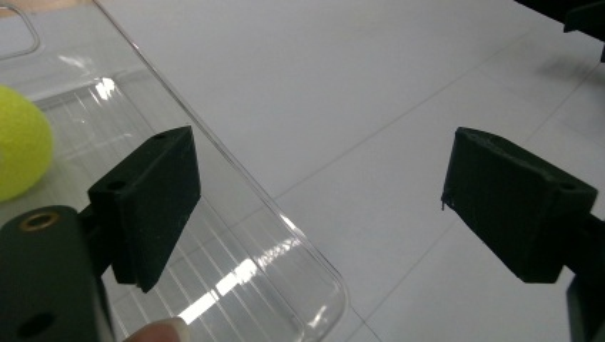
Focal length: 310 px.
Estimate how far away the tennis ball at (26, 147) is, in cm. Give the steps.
Actual span: about 5.1 cm
Endpoints: (26, 99), (26, 190)
Span in the image = 190 - 99 = 91 px
Depth = focal length * actual span / span in the image = 310 * 5.1 / 91 = 17.4 cm
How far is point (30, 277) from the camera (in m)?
0.051
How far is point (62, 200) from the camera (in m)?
0.181
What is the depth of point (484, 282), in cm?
19.6
